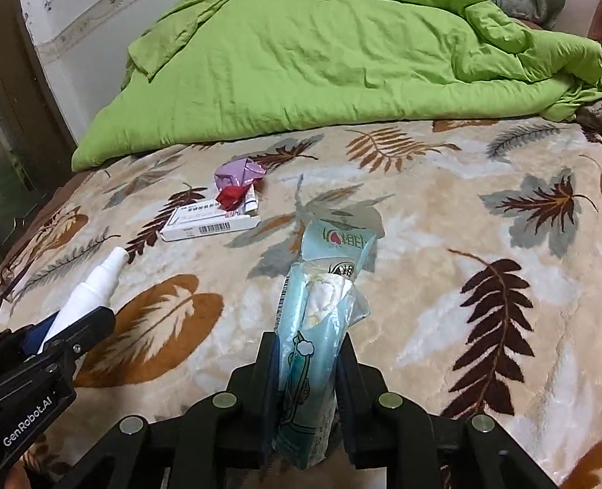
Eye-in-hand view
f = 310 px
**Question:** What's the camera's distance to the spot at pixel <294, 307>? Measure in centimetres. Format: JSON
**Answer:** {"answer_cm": 11.3}

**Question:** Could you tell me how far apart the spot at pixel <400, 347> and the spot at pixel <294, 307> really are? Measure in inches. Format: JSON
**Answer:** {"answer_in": 4.0}

